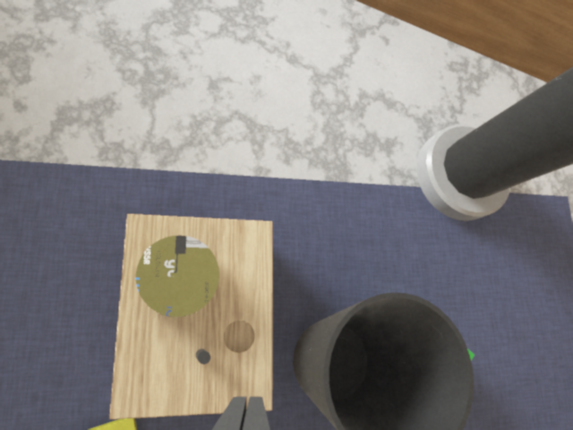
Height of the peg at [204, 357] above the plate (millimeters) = 26 millimeters
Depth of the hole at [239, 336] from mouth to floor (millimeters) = 8 millimeters
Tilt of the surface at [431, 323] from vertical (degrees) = 7°
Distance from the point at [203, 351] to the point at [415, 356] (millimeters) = 143 millimeters
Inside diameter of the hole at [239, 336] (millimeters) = 20 millimeters
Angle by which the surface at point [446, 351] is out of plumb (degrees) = 7°
